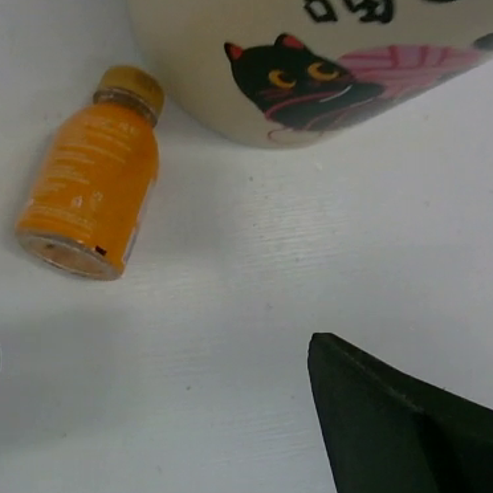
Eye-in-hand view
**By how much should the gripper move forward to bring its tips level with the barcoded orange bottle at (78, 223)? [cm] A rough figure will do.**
Approx. 10 cm.

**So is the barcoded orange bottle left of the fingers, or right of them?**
Left for the barcoded orange bottle.

